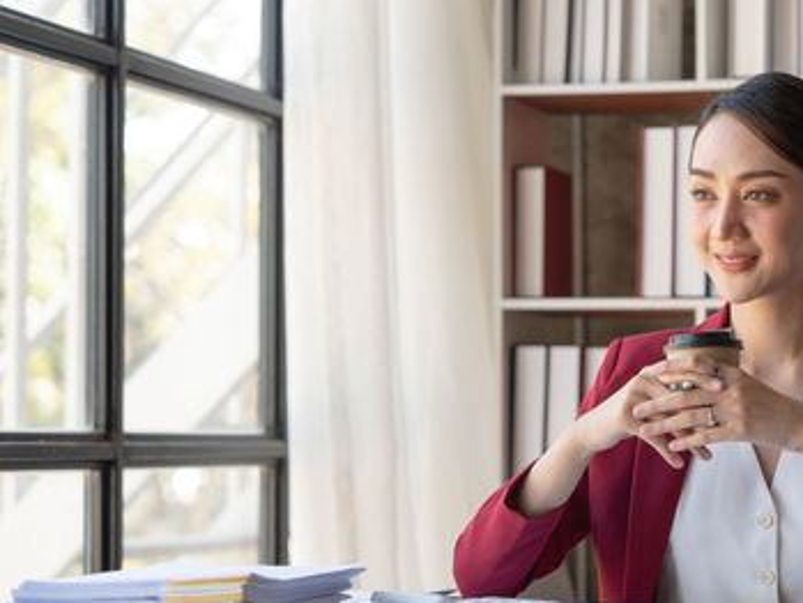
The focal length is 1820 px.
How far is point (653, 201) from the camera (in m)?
3.57
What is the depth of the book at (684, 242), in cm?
355.3
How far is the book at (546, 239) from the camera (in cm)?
364.3
